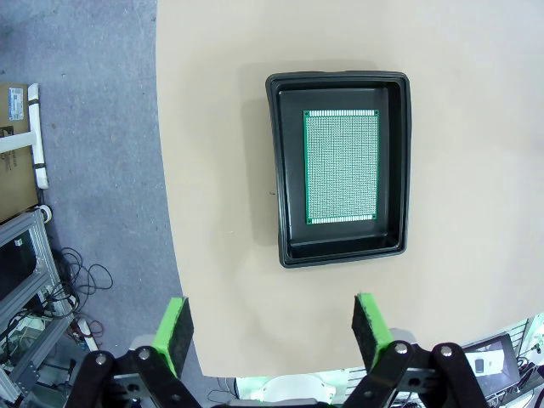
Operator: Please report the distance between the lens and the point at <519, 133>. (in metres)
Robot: 0.307
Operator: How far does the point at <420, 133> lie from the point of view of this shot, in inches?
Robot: 12.0
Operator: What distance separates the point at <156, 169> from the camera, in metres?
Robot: 1.180
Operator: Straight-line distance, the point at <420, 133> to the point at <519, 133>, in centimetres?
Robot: 17.1
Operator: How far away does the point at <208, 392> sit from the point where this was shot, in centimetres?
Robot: 160.0
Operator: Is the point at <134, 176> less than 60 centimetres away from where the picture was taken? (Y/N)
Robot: N
